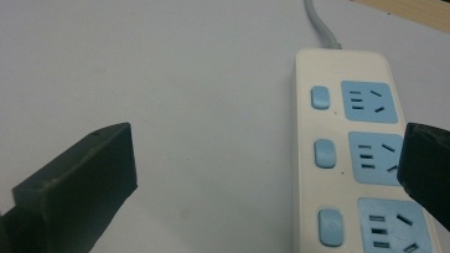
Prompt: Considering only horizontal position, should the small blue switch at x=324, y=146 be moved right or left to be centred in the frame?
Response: left

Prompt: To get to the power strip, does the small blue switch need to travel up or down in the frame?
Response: down

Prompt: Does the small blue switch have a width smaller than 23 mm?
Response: yes

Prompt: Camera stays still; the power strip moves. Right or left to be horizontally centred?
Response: left

